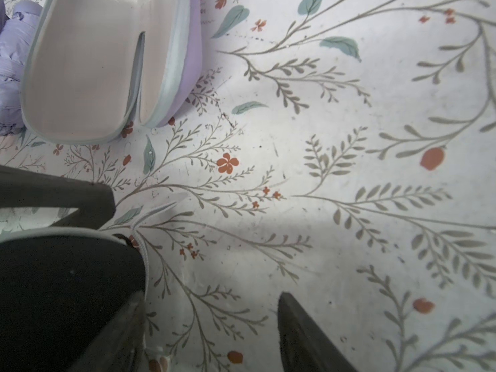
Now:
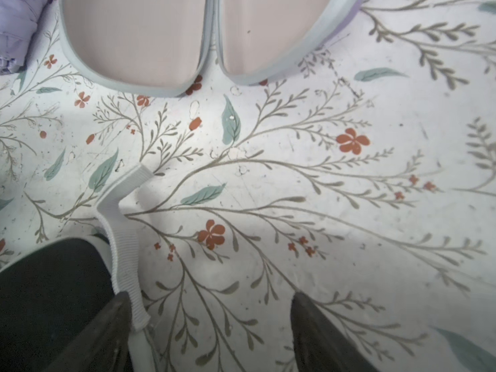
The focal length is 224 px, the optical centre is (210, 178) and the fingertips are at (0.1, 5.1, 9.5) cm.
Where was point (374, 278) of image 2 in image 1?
[234, 273]
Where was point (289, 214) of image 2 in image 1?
[182, 226]
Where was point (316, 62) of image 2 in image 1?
[207, 102]
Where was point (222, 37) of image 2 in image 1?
[142, 91]
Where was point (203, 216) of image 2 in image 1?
[127, 233]
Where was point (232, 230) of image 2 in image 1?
[144, 242]
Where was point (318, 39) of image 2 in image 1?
[171, 88]
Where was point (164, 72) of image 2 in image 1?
[99, 125]
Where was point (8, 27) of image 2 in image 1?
[8, 102]
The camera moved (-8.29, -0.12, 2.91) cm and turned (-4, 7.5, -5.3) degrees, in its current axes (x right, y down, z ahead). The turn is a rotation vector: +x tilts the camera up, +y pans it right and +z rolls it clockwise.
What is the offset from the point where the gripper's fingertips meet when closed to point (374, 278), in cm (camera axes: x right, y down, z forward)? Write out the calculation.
In image 1: (234, 273)
Lens distortion: small
Corrected for the turn = (234, 273) rotated by (4, -7.5, 5.3) degrees = (196, 255)
Parallax in x = 196 - 374 = -178 px
Pixels from centre = 196 - 210 = -14 px
Depth = (focal length · move right - pixels from centre · move ahead) / parallax = (224 · (-8.29) - (-14) · 2.91) / (-178) = (-1856.96 - (-40.74)) / (-178) = -1816.22 / (-178) = 10.2 cm
Right of the camera ≈ 7.5 cm
Down from the camera ≈ 4.2 cm
From the fingertips = (right, down, depth) - fingertips = (7.5, 4.2, 10.2) - (0.1, 5.1, 9.5) = (7.4, -0.9, 0.7) cm
If I closed now, would that point be between the fingertips? no
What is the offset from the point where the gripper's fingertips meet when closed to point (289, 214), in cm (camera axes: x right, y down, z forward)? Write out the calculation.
In image 1: (182, 226)
Lens distortion: small
Corrected for the turn = (182, 226) rotated by (4, -7.5, 5.3) degrees = (148, 207)
Parallax in x = 148 - 289 = -141 px
Pixels from centre = 148 - 210 = -62 px
Depth = (focal length · move right - pixels from centre · move ahead) / parallax = (224 · (-8.29) - (-62) · 2.91) / (-141) = (-1856.96 - (-180.42)) / (-141) = -1676.54 / (-141) = 11.9 cm
Right of the camera = (x - centre x) · depth / focal length = (289 - 210) · 11.9 / 224 = 4.2 cm
Down from the camera = (y - centre y) · depth / focal length = (214 - 178) · 11.9 / 224 = 1.9 cm
From the fingertips = (right, down, depth) - fingertips = (4.2, 1.9, 11.9) - (0.1, 5.1, 9.5) = (4.1, -3.2, 2.4) cm
If I closed now, would that point be between the fingertips? no
